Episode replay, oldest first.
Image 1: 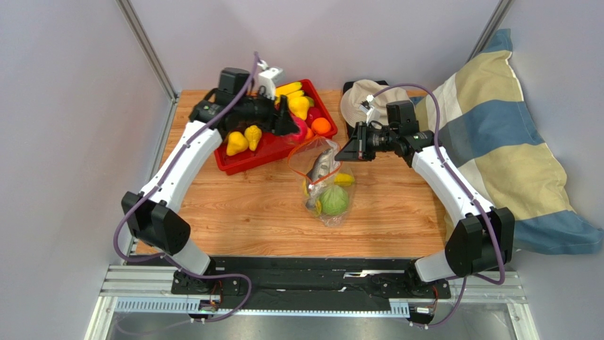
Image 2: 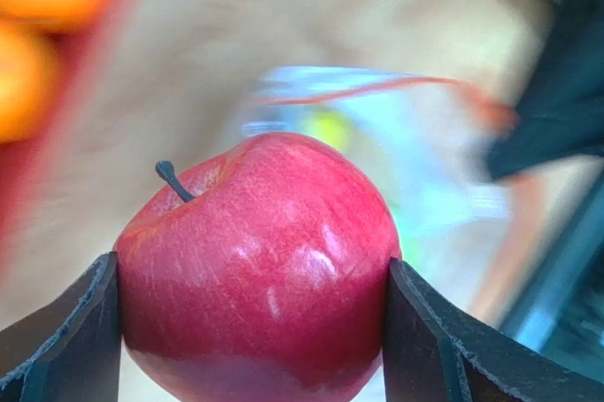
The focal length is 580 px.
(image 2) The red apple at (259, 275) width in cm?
6.8
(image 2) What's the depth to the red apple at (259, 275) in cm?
12.0
